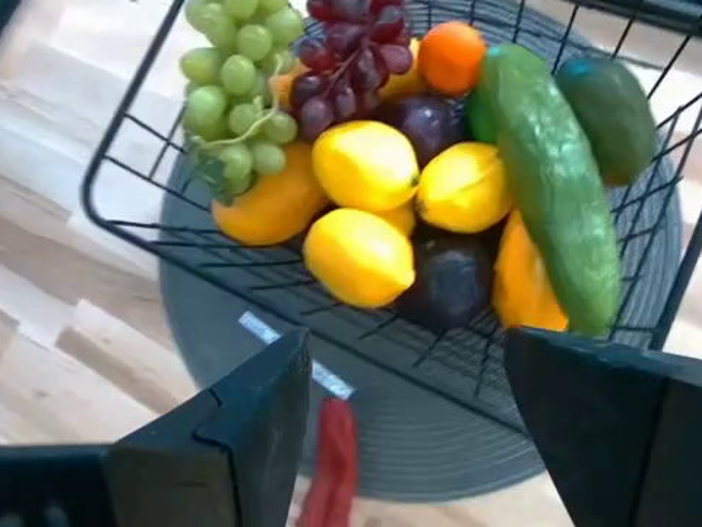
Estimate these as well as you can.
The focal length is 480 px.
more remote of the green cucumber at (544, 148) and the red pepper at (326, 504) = The red pepper.
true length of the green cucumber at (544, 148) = 0.16 m.
